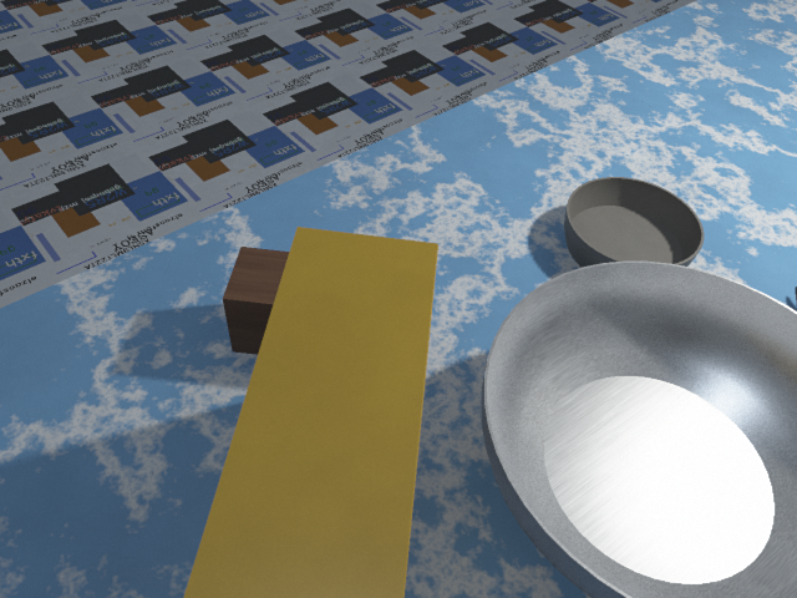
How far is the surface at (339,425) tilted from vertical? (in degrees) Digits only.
90
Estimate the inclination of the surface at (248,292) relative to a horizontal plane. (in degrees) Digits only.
0
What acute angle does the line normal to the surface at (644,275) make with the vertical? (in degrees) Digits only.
85
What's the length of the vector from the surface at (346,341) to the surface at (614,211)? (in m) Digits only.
0.322
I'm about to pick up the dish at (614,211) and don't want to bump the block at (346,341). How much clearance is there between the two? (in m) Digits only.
0.159
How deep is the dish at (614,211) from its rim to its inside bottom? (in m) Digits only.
0.023
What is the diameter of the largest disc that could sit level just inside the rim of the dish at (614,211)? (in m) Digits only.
0.091
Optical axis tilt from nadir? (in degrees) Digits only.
42
